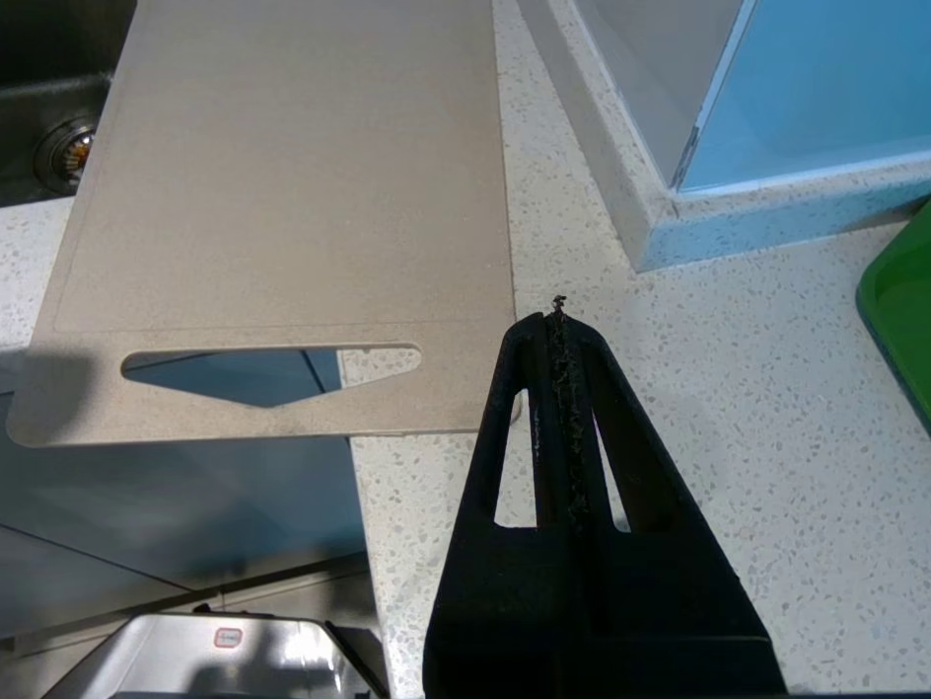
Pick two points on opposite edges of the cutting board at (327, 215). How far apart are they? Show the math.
Real span ~ 25.0 cm
Edge pixels: (68, 224), (505, 209)
Apparent span = sqrt((505 - 68)**2 + (224 - 209)**2) = 437 px
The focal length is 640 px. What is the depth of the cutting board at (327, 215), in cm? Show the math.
Distance from the camera = focal length * real span / apparent span = 640 * 25.0 / 437 = 36.6 cm
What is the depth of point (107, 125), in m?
0.388
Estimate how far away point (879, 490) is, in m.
0.307
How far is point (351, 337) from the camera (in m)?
0.333
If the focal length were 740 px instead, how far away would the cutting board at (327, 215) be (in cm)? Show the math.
Distance from the camera = focal length * real span / apparent span = 740 * 25.0 / 437 = 42.3 cm
